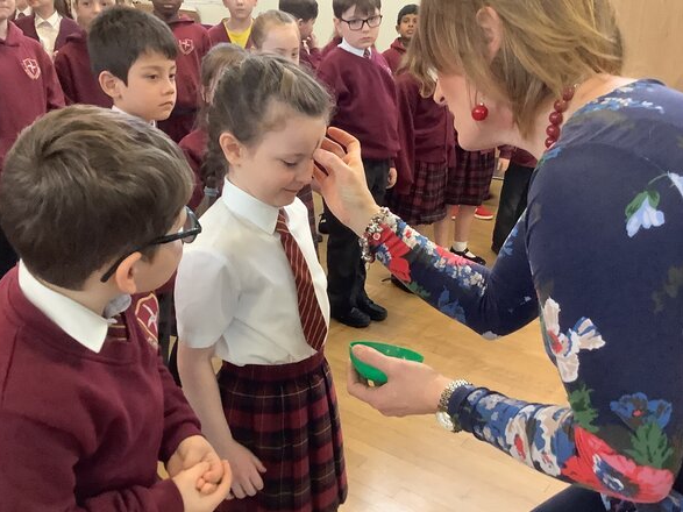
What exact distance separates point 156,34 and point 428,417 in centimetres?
149

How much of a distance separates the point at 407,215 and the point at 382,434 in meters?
1.38

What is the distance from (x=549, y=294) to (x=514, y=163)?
291 cm

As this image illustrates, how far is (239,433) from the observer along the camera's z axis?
1.31m

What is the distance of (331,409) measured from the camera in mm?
1402

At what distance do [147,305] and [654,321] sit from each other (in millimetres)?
814

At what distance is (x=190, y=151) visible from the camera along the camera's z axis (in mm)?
2097

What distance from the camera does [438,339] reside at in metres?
2.80

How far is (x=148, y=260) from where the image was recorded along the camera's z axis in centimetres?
85

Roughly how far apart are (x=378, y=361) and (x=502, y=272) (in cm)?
26

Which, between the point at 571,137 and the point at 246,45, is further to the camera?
the point at 246,45

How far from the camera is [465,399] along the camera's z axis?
972 mm

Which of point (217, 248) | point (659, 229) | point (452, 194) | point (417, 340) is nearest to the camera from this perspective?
point (659, 229)

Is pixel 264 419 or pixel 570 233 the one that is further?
pixel 264 419

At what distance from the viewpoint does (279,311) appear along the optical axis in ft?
4.13

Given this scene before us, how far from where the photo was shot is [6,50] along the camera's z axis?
247 cm

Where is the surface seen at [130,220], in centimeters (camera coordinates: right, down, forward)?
(-25, -4, 81)

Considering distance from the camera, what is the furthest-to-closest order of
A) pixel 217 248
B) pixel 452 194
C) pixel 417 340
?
pixel 452 194 → pixel 417 340 → pixel 217 248

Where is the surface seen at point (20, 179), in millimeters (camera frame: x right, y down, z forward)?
(-371, -88, 784)

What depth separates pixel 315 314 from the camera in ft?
4.23

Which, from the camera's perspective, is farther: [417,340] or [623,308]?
[417,340]

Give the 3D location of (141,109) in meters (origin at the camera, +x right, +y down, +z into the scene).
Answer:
(-0.60, -0.44, 2.04)

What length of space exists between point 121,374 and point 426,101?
2.54 meters
